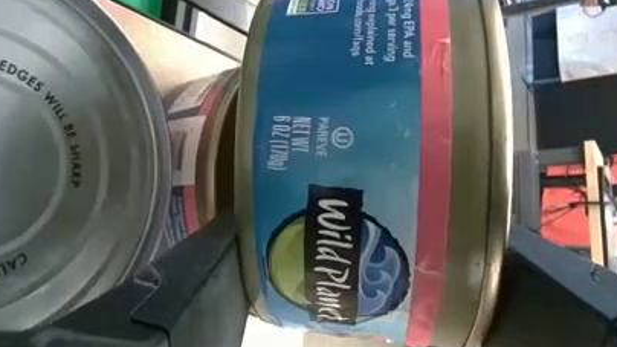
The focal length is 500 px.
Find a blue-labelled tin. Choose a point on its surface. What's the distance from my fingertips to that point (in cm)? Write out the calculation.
Where the fingertips would meet: pixel (367, 228), depth ≈ 10.9 cm
Blue-labelled tin: pixel (359, 155), depth ≈ 8.2 cm
Ahead = object depth − fingertip depth = 8.2 − 10.9 = -2.7 cm
Right of the fingertips ≈ -0.4 cm
Down from the fingertips ≈ -1.7 cm
Distance = √(ahead² + right² + down²) = √((-2.7)² + (-0.4)² + (-1.7)²) = 3.2 cm
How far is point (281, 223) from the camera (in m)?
0.09
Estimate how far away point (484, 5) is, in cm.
8.6
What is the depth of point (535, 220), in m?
2.60
